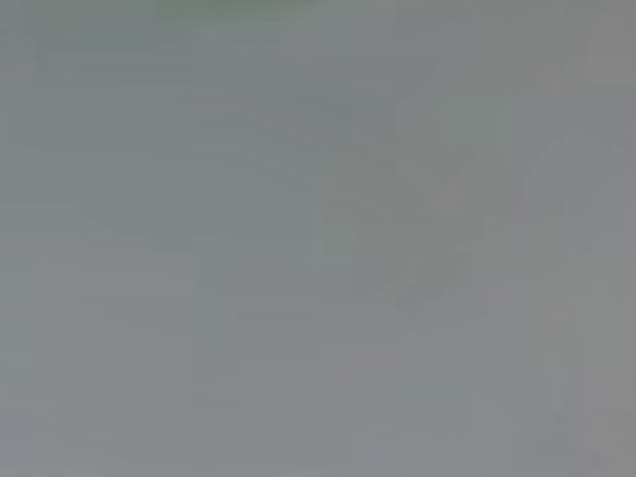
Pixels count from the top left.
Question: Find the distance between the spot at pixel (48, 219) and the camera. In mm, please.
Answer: 261

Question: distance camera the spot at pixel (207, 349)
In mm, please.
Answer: 254

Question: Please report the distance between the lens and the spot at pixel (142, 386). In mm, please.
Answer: 252

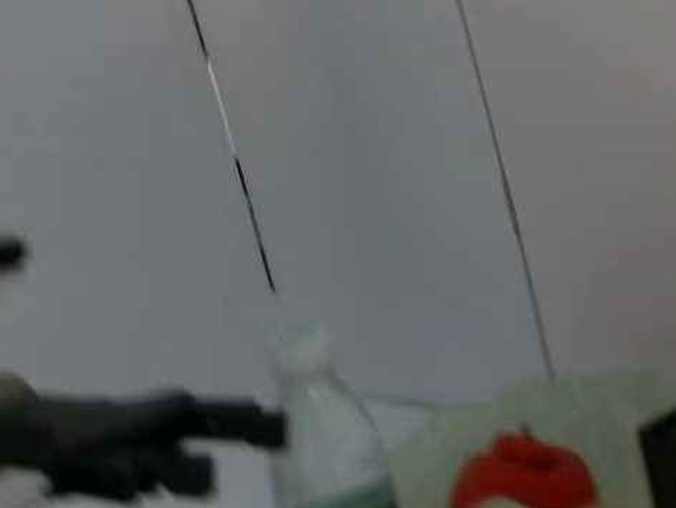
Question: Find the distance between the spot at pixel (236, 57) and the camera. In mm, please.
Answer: 926

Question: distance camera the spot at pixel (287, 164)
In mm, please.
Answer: 905

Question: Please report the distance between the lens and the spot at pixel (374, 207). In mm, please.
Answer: 809

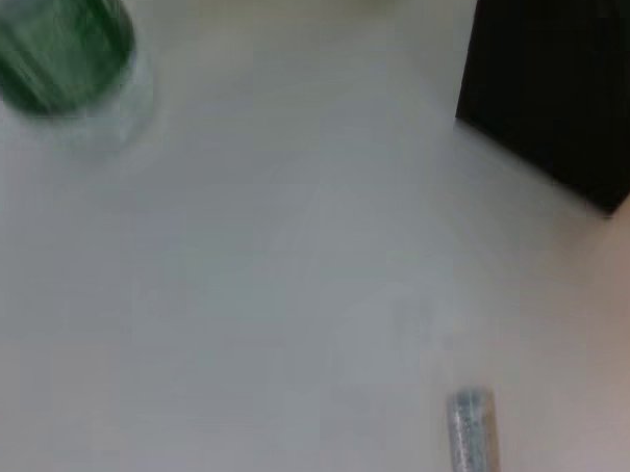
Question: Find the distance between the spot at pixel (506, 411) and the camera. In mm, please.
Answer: 217

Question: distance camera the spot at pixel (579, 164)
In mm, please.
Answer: 225

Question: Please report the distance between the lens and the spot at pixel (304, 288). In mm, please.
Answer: 239

